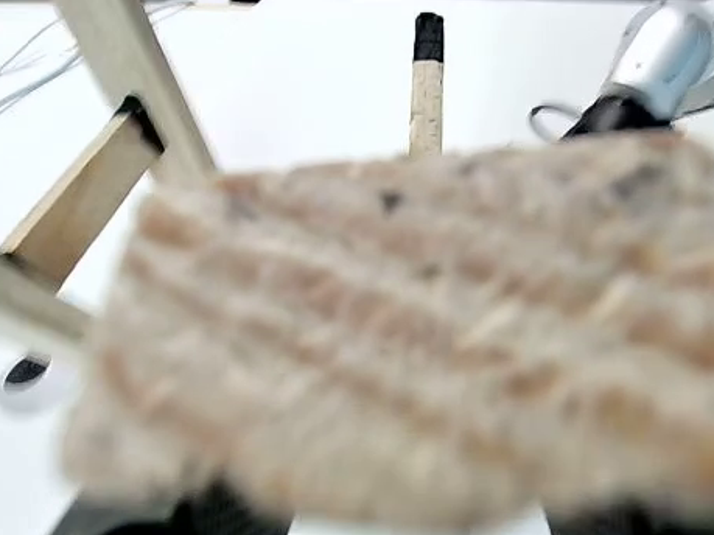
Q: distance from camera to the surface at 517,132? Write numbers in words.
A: forty-four centimetres
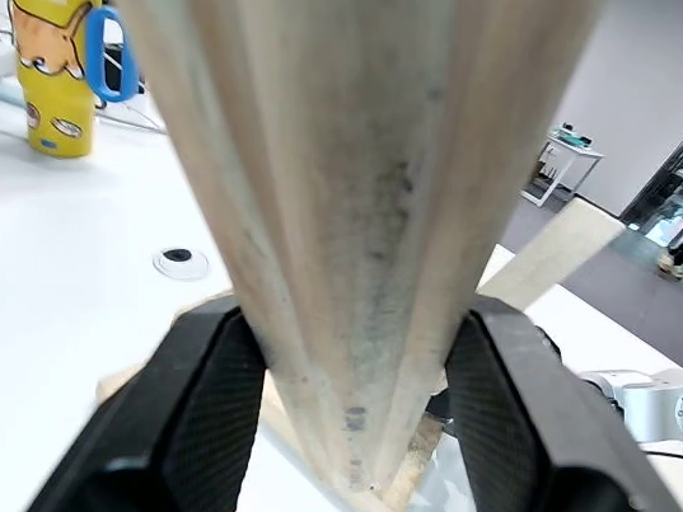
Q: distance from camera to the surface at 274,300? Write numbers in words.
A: seven centimetres
